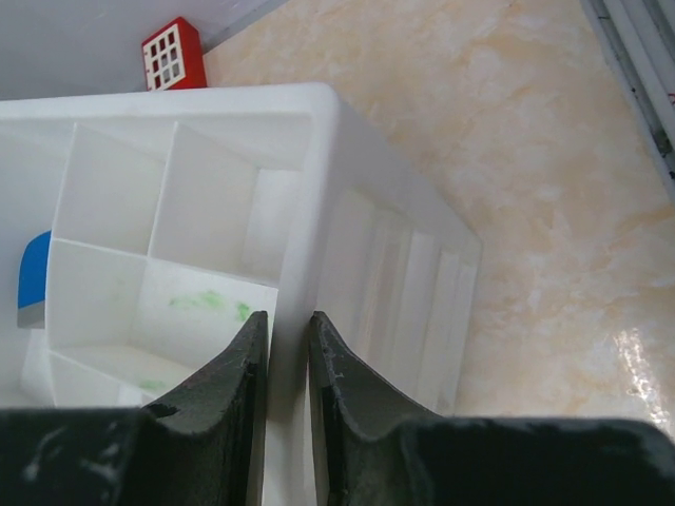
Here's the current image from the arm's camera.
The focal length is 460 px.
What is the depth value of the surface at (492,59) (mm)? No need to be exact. The z-distance from the camera to the surface at (492,59) is 386 mm.
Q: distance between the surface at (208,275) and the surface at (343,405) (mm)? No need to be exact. The straight-line distance between the surface at (208,275) and the surface at (343,405) is 157 mm.
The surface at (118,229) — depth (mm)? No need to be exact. The depth of the surface at (118,229) is 227 mm.
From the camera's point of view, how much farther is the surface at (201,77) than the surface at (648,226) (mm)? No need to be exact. How much farther the surface at (201,77) is than the surface at (648,226) from the camera: 188 mm.
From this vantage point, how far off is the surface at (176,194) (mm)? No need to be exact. Looking through the camera, the surface at (176,194) is about 190 mm away.
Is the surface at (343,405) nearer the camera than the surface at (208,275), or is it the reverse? Measured from the camera, the closer of the surface at (343,405) and the surface at (208,275) is the surface at (343,405).
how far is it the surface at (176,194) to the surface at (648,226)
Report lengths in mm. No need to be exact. The actual distance between the surface at (176,194) and the surface at (648,226) is close to 310 mm.
